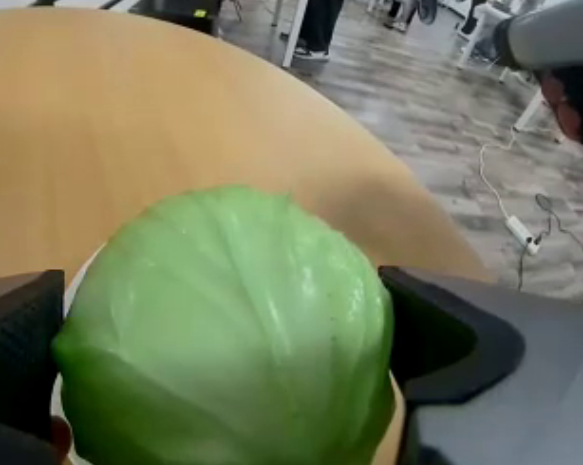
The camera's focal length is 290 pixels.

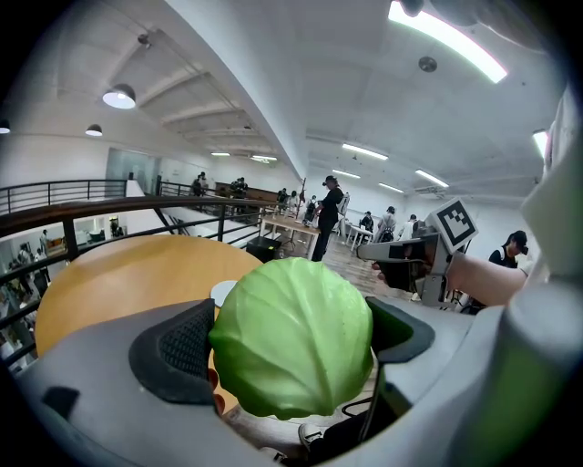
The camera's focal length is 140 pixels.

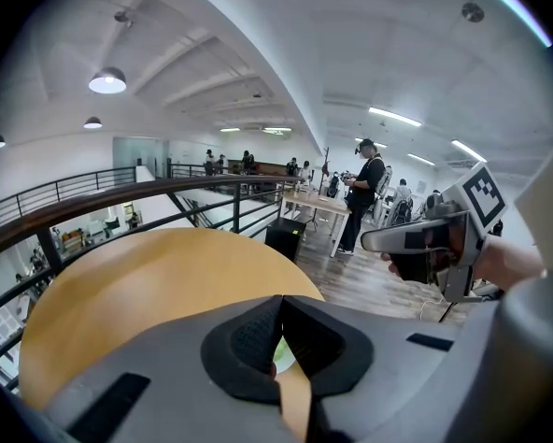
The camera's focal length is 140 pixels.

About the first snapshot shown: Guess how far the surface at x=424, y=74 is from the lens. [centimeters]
That's 237.2 cm.
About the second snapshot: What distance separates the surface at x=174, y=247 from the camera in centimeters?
I'd say 63.3 cm.
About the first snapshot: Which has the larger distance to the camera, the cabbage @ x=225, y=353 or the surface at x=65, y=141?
The surface at x=65, y=141 is more distant.
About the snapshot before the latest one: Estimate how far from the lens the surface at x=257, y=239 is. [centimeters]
It's roughly 198.8 cm from the lens.
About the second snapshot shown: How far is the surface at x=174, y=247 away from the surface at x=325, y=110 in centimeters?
Estimated: 427.5 cm.
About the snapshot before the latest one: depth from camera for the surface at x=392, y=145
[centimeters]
It's 334.7 cm away.
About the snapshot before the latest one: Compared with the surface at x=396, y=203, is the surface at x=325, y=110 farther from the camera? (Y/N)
N.
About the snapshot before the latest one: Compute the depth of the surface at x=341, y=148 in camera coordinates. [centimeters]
About 465.8 cm from the camera.
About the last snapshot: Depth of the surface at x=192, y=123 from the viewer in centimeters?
Roughly 553.4 cm from the viewpoint.
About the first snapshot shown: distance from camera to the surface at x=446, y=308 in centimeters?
That's 9.1 cm.
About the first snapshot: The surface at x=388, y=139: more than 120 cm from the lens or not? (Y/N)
Y.
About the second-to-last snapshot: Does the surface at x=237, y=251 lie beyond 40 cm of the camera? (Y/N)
Y.
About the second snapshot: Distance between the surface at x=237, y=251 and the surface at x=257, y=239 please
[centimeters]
It comes to 118.3 cm.
